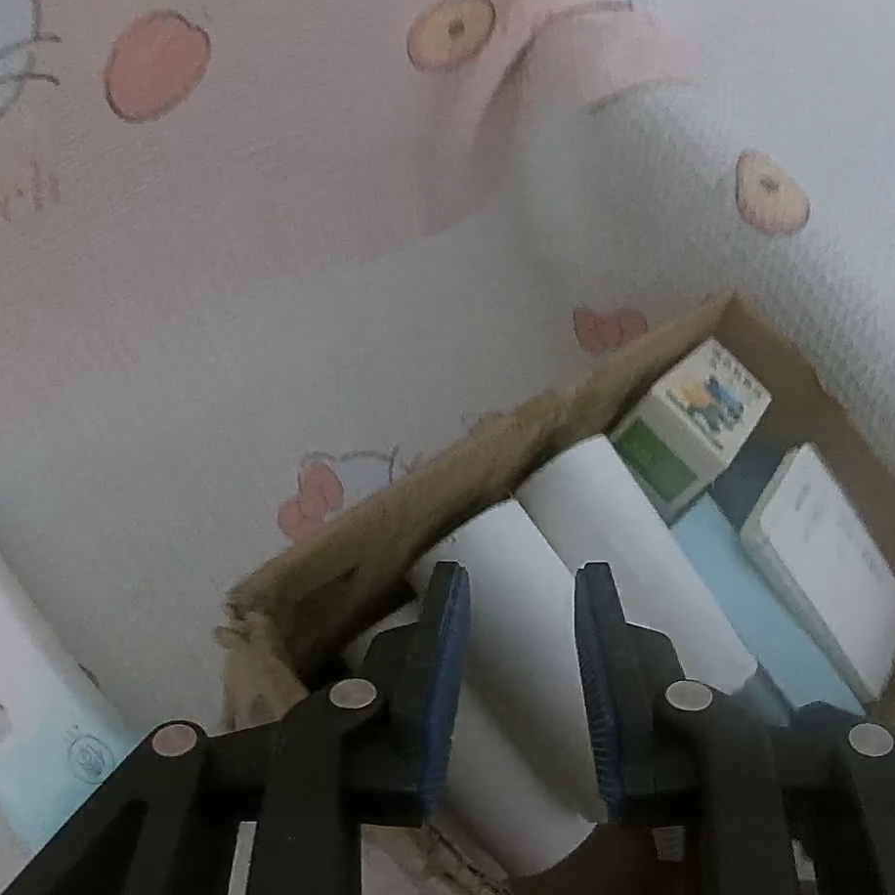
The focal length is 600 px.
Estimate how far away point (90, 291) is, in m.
0.28
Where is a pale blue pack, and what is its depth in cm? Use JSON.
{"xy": [750, 600], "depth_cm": 26.6}
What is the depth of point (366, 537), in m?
0.15
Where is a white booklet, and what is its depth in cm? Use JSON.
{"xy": [825, 559], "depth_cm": 28.5}
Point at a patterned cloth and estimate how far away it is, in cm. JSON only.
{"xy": [154, 188], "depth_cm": 29.1}
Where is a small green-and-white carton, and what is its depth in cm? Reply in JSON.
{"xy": [688, 426], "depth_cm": 26.4}
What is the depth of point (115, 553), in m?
0.26
